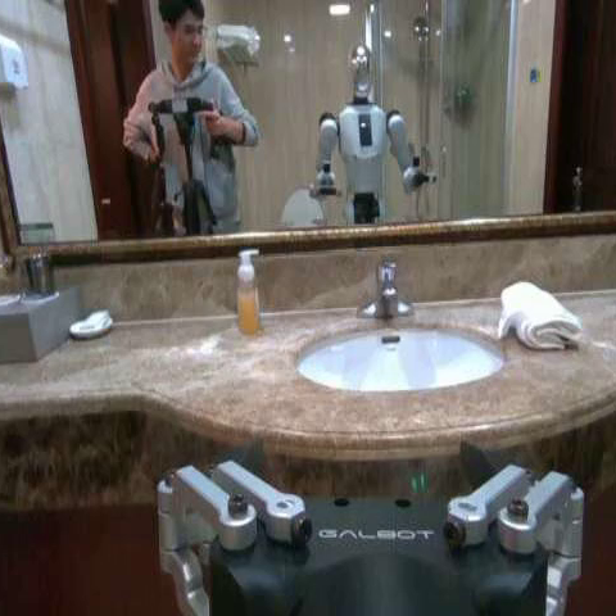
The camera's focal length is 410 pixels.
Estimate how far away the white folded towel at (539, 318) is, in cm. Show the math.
Physical span ~ 13.1 cm
Edge pixels: (529, 348), (549, 292)
Apparent span = sqrt((549 - 529)**2 + (348 - 292)**2) = 59 px
Depth = focal length * physical span / apparent span = 410 * 13.1 / 59 = 91.0 cm
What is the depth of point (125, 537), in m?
0.94
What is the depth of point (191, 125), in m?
1.89
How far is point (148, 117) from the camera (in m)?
1.95
